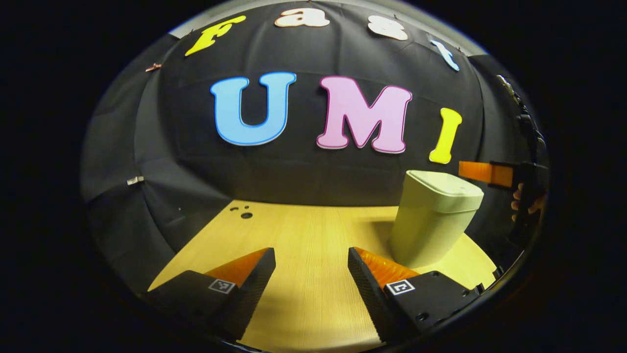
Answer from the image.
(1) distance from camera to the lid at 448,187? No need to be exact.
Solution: 26 cm.
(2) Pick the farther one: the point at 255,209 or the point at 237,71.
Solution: The point at 255,209.
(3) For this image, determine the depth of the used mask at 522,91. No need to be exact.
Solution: Can't see any used mask.
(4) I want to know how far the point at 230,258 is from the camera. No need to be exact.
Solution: 38 cm.
